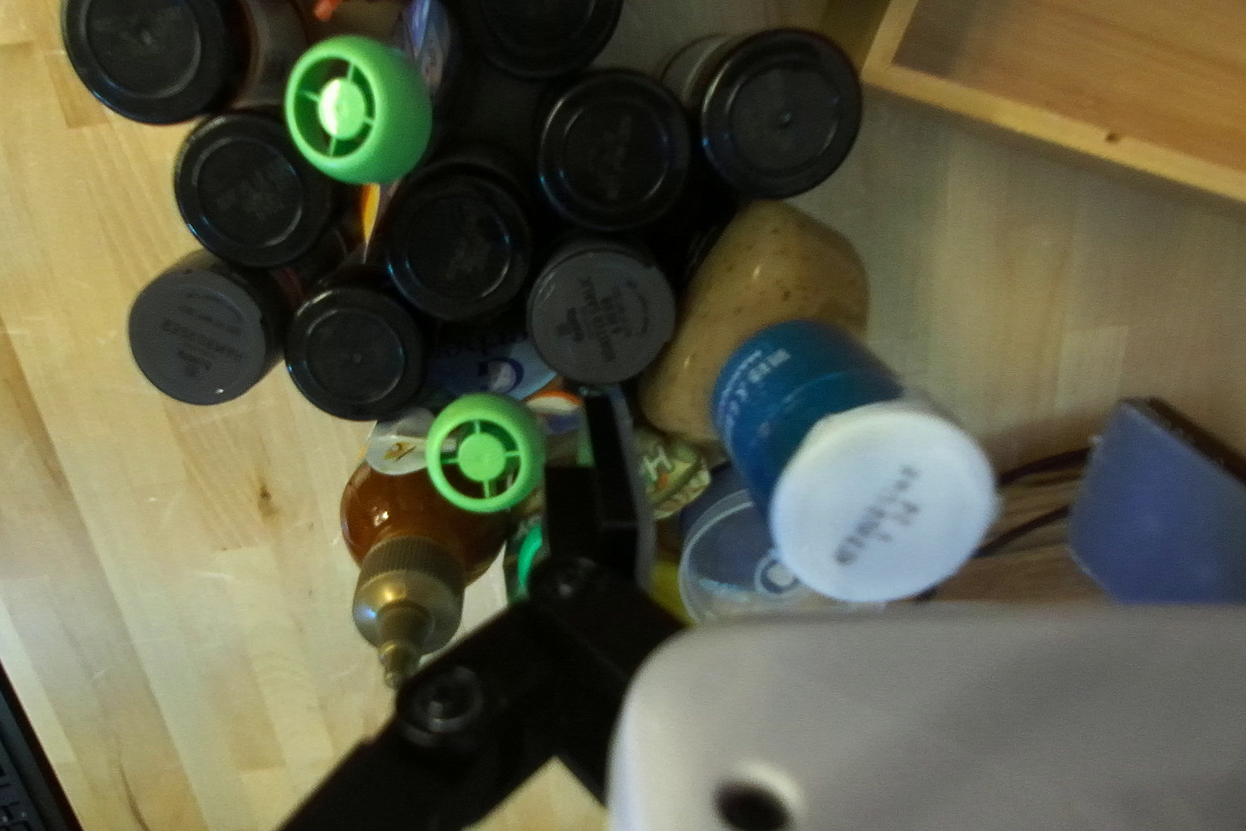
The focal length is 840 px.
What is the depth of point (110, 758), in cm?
45.7
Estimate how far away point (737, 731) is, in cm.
7.0
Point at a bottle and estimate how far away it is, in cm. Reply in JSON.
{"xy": [762, 84], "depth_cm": 22.3}
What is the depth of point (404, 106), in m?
0.19
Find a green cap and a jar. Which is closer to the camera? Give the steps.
Green cap: at (354, 99), depth ~ 18.7 cm
Jar: at (206, 314), depth ~ 24.2 cm
Comparison: 18.7 < 24.2
Closer to the camera: green cap
